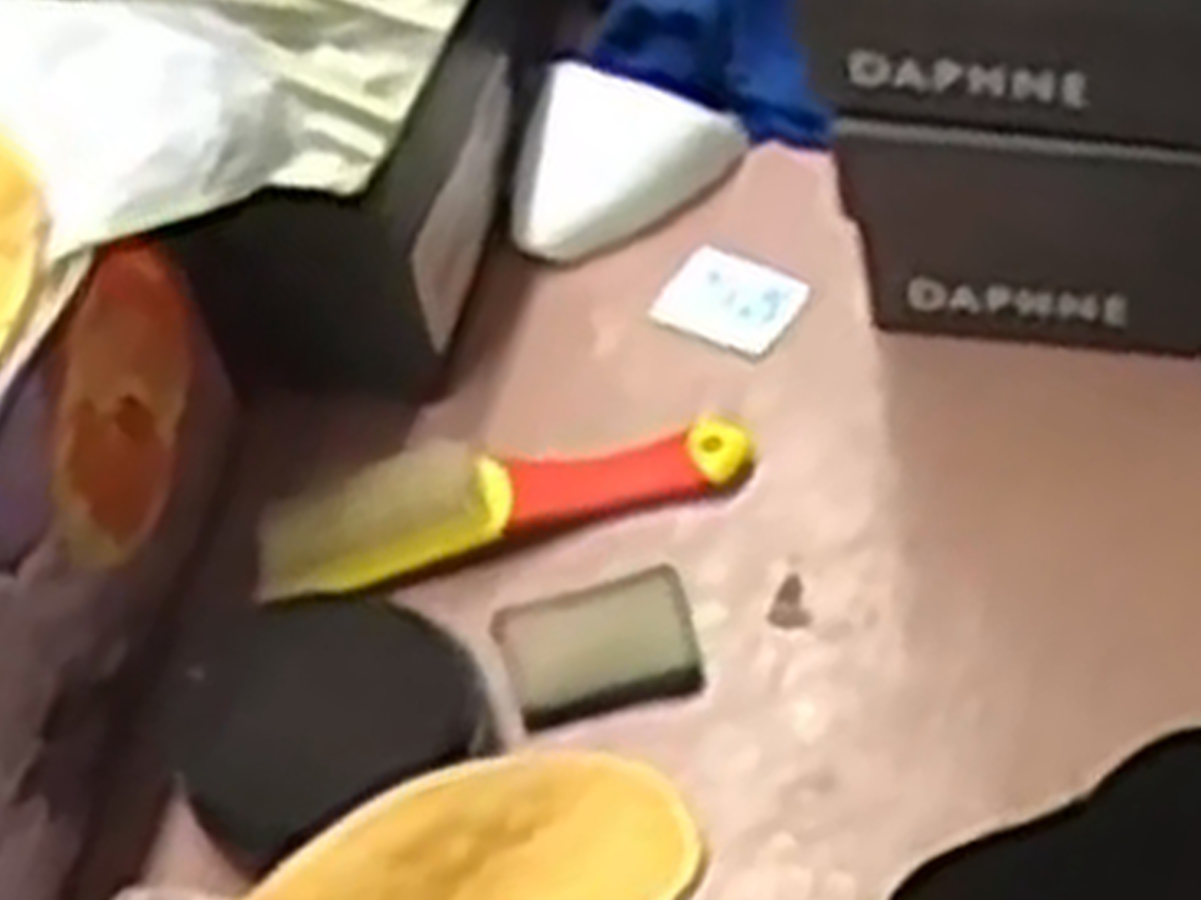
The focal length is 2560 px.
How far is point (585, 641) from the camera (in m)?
0.799
